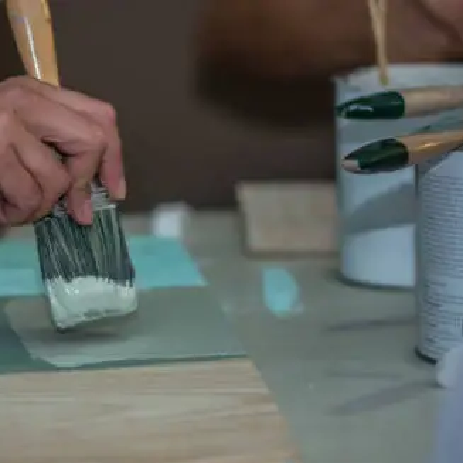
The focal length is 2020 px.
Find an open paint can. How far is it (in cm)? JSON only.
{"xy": [388, 191], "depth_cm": 141.8}
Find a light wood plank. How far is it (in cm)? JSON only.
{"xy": [122, 426], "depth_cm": 109.2}
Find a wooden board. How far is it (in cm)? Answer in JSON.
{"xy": [115, 388], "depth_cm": 113.0}
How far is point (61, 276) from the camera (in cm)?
122.4
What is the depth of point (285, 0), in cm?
162.8
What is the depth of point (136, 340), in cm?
121.2
